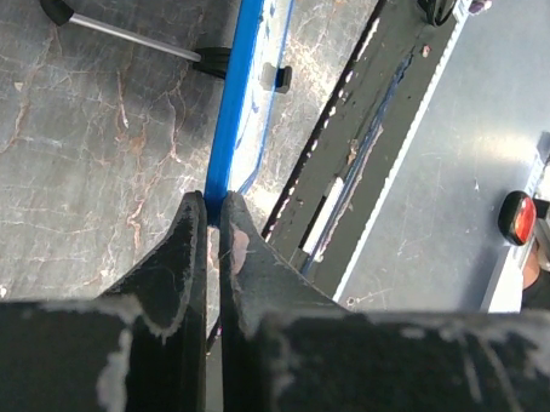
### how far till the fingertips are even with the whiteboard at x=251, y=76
2.1 centimetres.

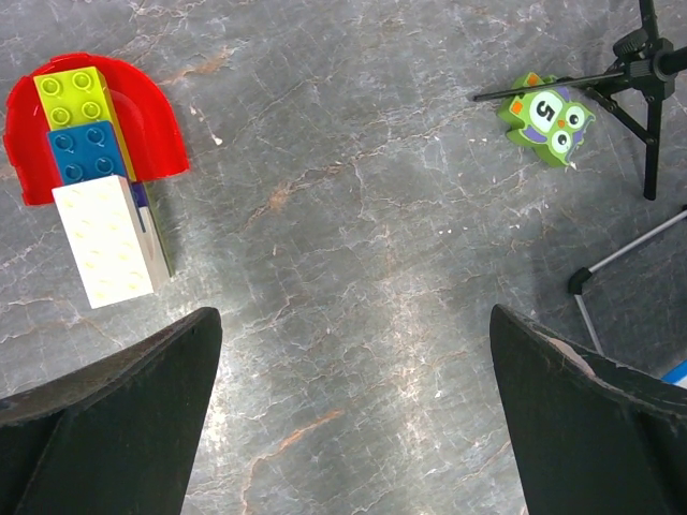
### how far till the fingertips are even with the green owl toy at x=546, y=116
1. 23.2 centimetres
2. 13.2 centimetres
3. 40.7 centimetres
1

